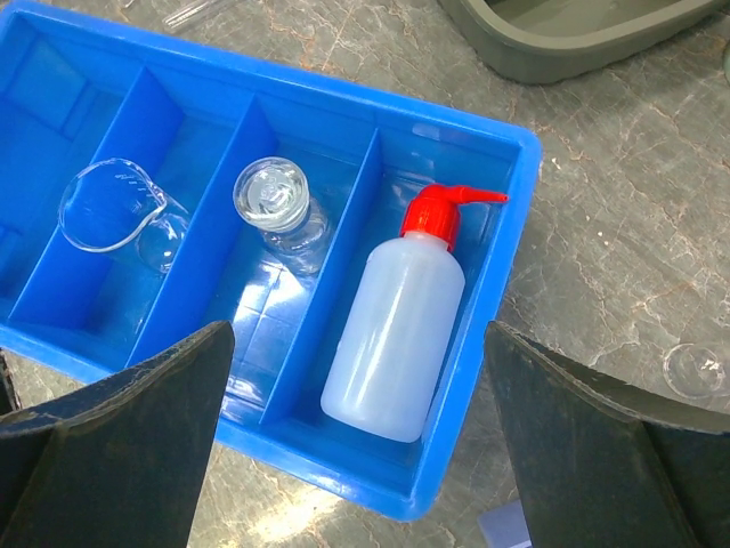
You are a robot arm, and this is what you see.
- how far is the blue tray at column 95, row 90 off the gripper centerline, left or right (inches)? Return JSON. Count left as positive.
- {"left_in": 8.2}
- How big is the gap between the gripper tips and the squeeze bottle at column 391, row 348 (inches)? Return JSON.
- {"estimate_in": 3.6}
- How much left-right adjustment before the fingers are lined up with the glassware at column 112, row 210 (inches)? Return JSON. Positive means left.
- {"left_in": 6.6}
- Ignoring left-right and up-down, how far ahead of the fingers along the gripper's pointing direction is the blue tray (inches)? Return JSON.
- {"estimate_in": 10.2}
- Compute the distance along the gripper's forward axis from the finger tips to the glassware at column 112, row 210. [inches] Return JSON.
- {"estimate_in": 5.9}
